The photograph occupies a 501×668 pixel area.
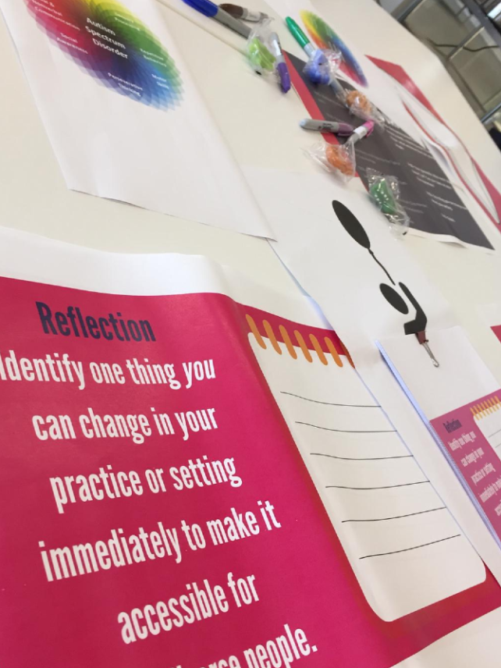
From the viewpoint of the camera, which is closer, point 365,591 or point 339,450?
point 365,591

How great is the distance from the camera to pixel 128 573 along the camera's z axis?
0.78 ft

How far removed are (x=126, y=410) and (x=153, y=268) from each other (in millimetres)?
118

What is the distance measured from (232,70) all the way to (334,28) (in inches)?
17.6

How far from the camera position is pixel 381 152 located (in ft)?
2.57

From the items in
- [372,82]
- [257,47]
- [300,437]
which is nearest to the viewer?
[300,437]

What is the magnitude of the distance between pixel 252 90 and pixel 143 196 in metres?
0.30

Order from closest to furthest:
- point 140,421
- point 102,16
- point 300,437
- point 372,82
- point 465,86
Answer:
point 140,421 → point 300,437 → point 102,16 → point 372,82 → point 465,86

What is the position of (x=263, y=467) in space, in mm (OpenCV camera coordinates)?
(8, 81, 317)

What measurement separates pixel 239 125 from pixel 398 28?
0.84m

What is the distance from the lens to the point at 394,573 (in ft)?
1.12

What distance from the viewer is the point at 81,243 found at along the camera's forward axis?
35 centimetres

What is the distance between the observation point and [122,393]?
29cm

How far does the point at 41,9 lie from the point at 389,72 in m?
0.77

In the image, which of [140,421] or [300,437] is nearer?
[140,421]

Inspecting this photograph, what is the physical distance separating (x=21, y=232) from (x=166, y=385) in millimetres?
129

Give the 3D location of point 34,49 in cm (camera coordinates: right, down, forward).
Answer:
(-18, -23, 43)

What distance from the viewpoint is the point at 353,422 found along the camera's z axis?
408 mm

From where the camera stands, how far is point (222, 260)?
0.43 meters

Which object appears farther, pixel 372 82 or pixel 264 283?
pixel 372 82

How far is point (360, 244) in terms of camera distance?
1.90ft

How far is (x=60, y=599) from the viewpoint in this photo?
0.70 ft

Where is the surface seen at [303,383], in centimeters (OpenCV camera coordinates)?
(4, 4, 39)
